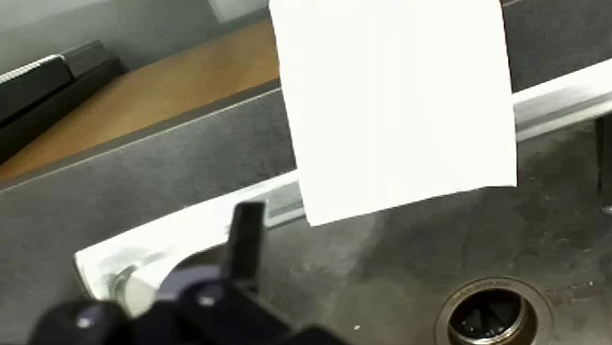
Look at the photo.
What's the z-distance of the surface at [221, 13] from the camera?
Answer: 48.4 inches
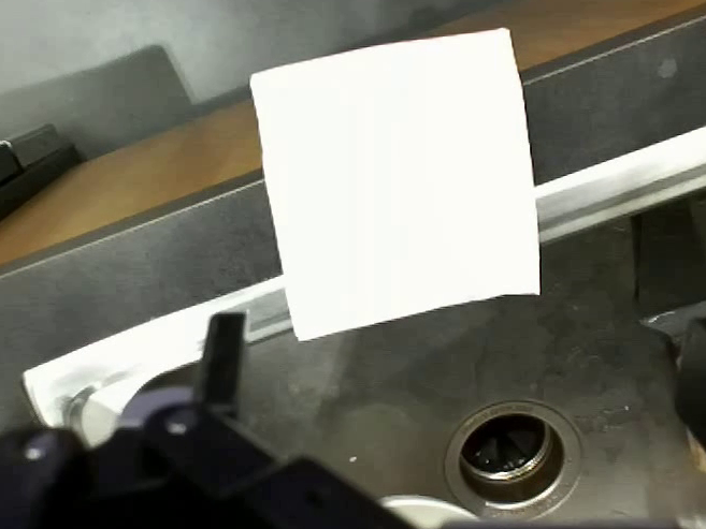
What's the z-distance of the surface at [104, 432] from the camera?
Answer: 18.8 inches
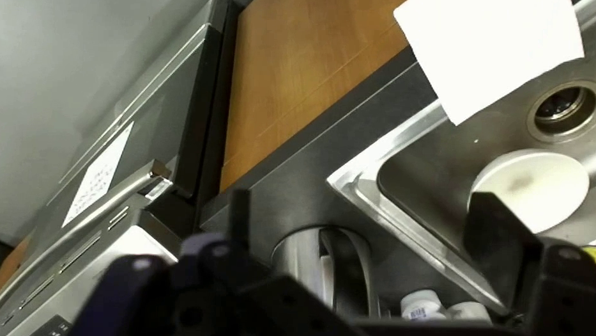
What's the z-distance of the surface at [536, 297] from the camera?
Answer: 3.9 inches
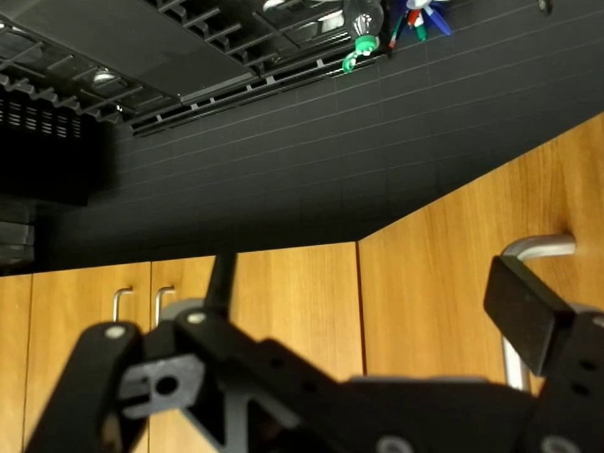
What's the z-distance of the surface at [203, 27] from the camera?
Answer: 33.6 inches
